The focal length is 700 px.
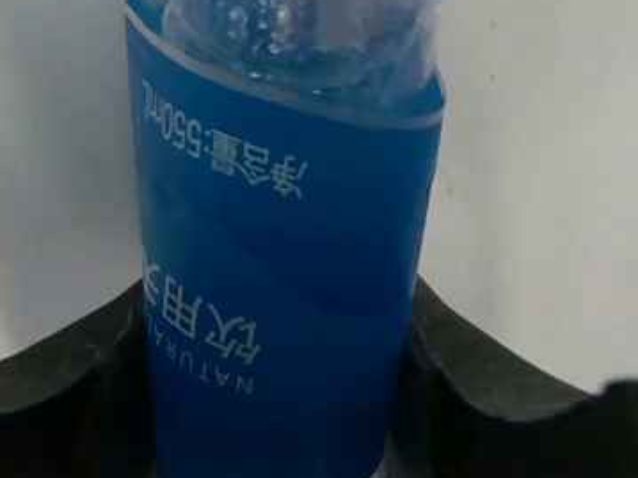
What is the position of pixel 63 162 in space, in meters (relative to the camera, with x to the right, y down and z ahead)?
(-0.050, -0.015, 0.134)

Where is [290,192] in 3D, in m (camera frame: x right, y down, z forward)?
(-0.003, -0.005, 0.081)

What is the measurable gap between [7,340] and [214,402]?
0.08m

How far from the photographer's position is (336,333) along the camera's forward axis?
91 millimetres

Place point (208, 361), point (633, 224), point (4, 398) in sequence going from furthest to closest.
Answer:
point (633, 224) → point (208, 361) → point (4, 398)

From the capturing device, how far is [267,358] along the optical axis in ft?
0.30

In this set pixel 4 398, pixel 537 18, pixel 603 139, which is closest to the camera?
pixel 4 398

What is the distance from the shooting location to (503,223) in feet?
0.61

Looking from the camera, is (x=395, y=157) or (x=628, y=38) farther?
(x=628, y=38)

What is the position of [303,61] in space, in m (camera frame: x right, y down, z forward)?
(-0.002, -0.022, 0.084)

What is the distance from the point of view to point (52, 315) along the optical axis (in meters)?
0.15

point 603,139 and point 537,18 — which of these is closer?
point 537,18

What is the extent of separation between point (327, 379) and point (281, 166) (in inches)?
1.21

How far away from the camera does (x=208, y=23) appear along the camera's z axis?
0.08 m

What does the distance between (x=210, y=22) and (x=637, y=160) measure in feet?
0.48

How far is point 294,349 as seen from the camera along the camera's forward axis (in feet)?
0.30

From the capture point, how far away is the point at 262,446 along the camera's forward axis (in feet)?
0.32

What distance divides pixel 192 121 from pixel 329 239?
0.02m

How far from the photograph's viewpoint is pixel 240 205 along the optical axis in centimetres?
8.1

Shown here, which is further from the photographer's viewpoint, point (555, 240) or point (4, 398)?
point (555, 240)

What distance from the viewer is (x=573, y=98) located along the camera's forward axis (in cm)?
17.1
